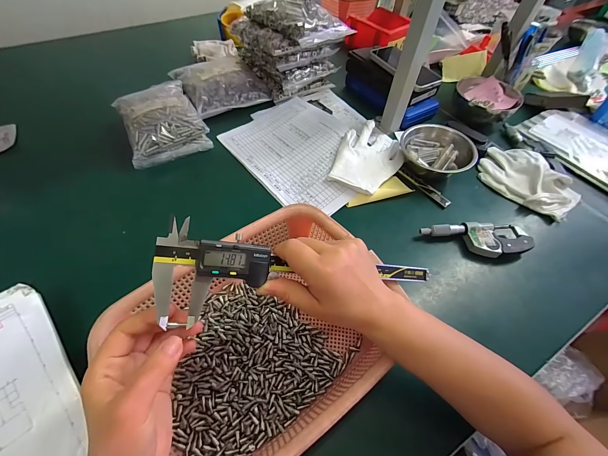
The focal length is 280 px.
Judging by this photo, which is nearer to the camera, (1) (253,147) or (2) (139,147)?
(2) (139,147)

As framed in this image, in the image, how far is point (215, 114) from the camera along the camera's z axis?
0.61 m

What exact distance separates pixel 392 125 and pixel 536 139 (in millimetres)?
300

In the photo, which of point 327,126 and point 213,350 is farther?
point 327,126

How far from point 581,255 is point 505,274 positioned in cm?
15.1

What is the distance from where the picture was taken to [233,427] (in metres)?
0.28

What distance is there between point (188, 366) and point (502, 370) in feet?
1.04

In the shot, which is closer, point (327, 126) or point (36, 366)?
point (36, 366)

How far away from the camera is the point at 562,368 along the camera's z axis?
678 millimetres

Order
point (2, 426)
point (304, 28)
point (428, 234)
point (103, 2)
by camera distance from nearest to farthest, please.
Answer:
point (2, 426) → point (428, 234) → point (304, 28) → point (103, 2)

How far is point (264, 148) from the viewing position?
56.2cm

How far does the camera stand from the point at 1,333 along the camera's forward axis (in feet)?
0.99

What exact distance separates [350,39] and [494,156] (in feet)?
1.79

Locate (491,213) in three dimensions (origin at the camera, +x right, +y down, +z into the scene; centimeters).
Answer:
(31.7, -2.5, 47.3)

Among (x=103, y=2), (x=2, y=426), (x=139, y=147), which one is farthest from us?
(x=103, y=2)

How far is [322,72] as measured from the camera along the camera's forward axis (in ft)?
2.14

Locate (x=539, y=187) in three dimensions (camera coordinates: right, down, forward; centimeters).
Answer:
(41.1, -7.1, 48.9)

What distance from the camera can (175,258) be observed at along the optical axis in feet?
0.69

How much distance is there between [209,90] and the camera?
0.61 m

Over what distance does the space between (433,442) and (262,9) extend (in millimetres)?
841

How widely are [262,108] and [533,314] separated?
0.63 meters

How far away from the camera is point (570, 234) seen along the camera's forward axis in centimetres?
46.9

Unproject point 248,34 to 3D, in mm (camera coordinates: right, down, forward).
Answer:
(-128, -446, 640)
